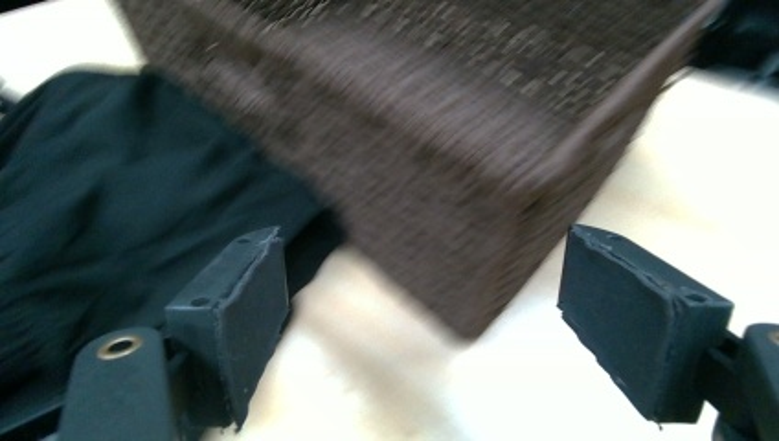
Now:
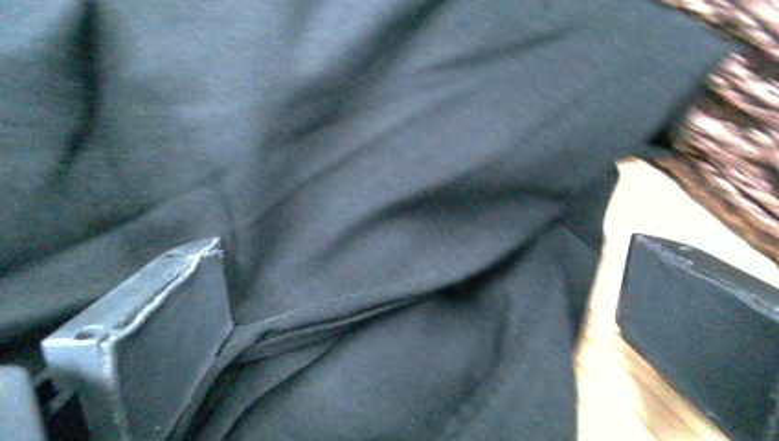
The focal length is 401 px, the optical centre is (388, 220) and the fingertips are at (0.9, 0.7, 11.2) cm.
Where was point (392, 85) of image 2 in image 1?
[227, 247]
